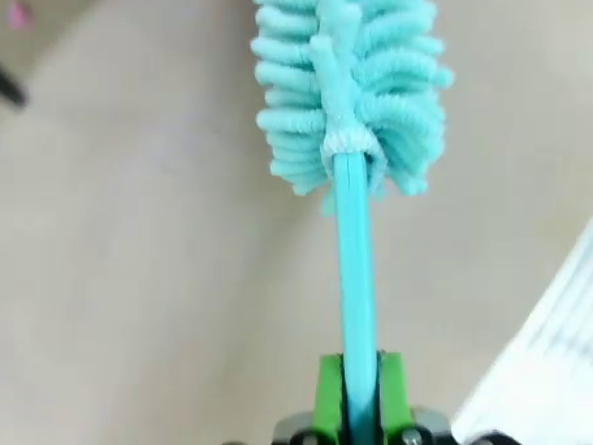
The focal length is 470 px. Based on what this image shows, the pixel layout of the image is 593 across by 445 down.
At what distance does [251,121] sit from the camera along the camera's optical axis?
307mm

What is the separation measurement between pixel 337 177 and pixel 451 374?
0.261 m

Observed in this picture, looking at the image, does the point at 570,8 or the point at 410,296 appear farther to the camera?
the point at 570,8

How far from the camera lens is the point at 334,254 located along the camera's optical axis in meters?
0.317

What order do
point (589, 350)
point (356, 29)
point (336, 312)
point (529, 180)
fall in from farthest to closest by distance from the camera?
point (589, 350), point (529, 180), point (336, 312), point (356, 29)

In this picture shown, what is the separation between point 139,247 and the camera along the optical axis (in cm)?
29.2

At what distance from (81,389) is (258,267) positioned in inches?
5.80

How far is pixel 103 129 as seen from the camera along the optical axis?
0.288 meters

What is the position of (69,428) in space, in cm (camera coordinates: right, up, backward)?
(-15.9, -13.8, -27.9)

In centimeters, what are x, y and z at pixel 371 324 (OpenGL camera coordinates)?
(2.1, -2.9, -13.0)

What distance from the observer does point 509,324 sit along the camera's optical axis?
345mm

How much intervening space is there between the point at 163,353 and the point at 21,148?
0.544ft

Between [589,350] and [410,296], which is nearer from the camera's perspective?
[410,296]

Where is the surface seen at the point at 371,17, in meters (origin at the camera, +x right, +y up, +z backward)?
(0.023, 0.066, -0.142)

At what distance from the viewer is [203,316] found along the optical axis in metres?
0.299

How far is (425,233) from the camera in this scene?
1.084 feet

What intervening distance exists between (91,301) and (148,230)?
6.0 cm

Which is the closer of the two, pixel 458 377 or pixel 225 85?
pixel 225 85

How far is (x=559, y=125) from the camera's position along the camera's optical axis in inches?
14.11

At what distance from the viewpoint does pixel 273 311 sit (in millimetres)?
308

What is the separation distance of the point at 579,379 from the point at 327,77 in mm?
594

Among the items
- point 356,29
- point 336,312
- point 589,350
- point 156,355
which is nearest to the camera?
point 356,29
